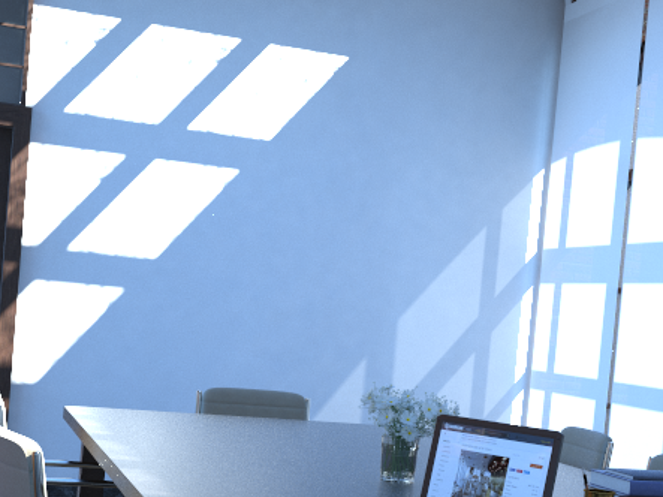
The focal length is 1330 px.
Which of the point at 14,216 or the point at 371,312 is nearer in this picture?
the point at 14,216

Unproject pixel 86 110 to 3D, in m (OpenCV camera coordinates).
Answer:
(-1.54, -0.86, 8.77)

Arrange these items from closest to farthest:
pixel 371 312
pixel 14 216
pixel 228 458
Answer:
pixel 228 458 → pixel 14 216 → pixel 371 312

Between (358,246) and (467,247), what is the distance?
0.81m

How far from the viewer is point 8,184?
8.68 metres

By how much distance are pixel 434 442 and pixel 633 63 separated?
18.8 ft

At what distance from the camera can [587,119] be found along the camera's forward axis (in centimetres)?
899

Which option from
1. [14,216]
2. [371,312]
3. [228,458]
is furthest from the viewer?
[371,312]

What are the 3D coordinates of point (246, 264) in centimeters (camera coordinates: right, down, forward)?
(-56, 11, 900)

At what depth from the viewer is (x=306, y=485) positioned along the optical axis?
12.5 ft

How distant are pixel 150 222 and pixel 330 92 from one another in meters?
1.50

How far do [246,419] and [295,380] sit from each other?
3.06m

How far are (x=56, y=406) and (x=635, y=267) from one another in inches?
149

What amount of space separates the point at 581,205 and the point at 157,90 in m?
2.88

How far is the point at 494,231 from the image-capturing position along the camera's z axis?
9.47m

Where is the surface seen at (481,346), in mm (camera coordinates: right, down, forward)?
(1066, 696, 9422)

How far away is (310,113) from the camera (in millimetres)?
9150

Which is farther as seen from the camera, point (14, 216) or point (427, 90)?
point (427, 90)

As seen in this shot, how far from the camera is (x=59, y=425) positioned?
28.4 feet

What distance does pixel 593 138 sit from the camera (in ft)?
29.1

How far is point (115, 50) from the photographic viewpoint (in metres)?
8.83

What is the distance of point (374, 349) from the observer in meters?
9.22
